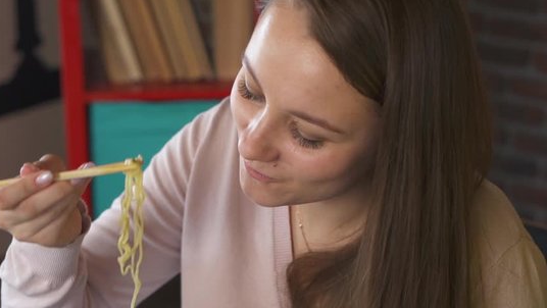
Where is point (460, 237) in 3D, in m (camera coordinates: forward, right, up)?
(1.31, 0.21, -0.09)

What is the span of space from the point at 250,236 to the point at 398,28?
0.44m

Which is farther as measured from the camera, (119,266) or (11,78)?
(11,78)

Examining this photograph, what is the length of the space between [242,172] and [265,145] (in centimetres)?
8

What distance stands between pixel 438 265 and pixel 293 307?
0.24 metres

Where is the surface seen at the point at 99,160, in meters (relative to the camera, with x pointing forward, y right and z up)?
(2.86, -0.43, -0.02)

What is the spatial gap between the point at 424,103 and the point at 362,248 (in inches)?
7.6

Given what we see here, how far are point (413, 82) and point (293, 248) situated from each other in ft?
1.23

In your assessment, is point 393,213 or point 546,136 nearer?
point 393,213

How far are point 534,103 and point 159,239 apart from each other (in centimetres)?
187

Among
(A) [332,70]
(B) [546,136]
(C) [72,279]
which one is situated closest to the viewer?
(A) [332,70]

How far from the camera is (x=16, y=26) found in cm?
330

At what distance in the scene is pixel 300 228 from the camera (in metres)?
1.50

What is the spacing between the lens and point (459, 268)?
131 centimetres

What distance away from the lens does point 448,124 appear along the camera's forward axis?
1.24 m

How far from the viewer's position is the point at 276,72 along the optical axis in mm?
1190

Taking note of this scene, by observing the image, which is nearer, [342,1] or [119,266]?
[342,1]

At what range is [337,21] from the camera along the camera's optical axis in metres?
1.18

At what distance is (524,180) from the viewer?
3250 mm

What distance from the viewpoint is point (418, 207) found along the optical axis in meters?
1.27

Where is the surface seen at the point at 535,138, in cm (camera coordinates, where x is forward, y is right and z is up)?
(320, 73, 4)

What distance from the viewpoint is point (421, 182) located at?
1.26 m

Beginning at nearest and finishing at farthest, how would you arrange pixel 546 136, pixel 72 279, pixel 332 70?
pixel 332 70, pixel 72 279, pixel 546 136
